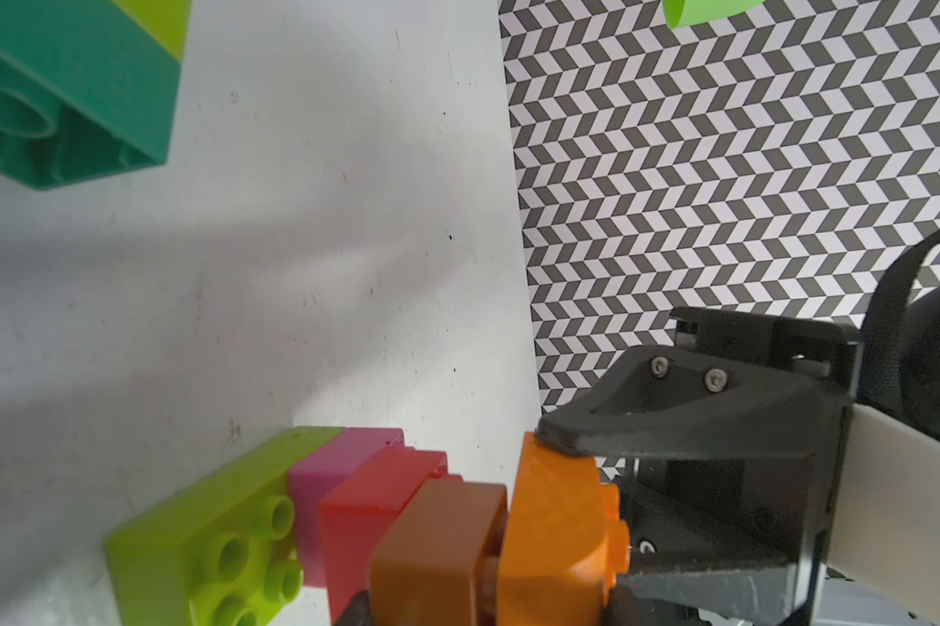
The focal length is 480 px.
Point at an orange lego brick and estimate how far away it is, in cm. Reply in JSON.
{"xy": [434, 561], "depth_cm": 7.7}
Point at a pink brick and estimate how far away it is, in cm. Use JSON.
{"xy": [343, 454], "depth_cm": 13.2}
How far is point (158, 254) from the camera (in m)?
0.113
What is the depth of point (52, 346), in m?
0.091
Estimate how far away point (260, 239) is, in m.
0.148
